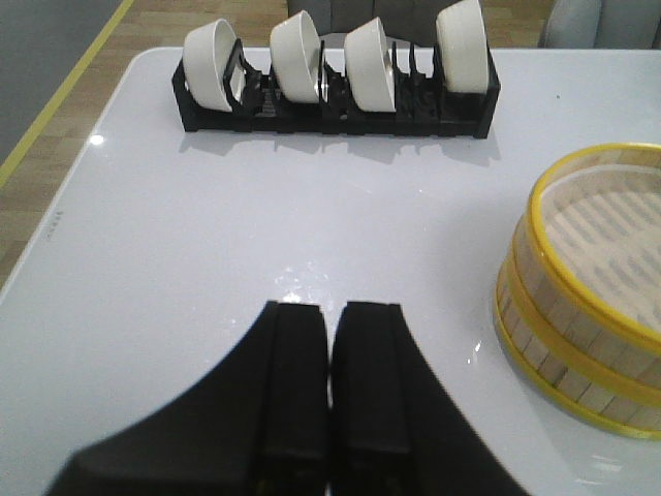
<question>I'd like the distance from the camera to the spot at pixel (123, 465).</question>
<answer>0.063 m</answer>
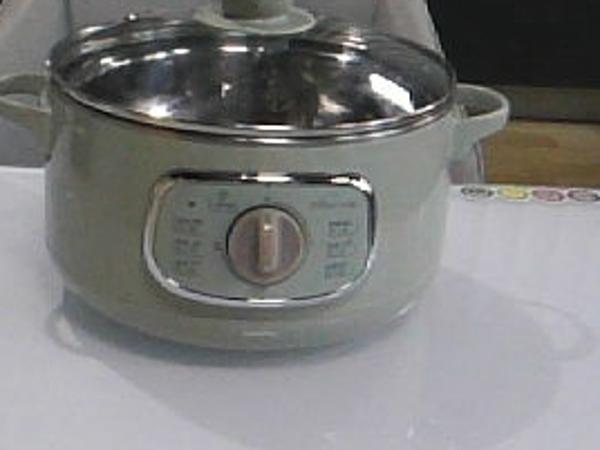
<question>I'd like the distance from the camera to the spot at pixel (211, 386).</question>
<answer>0.597 m</answer>
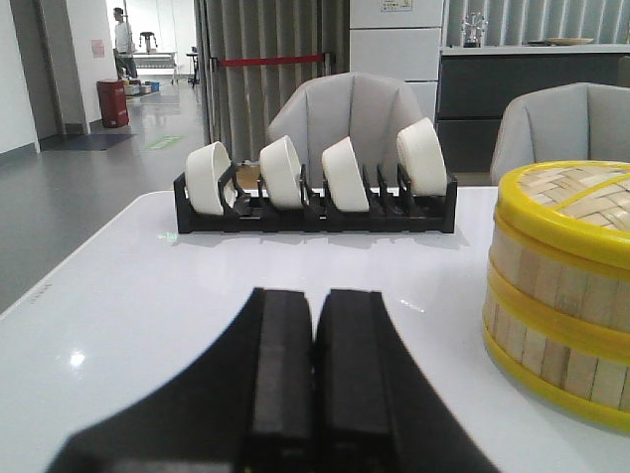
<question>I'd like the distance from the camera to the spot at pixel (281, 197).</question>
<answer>0.709 m</answer>
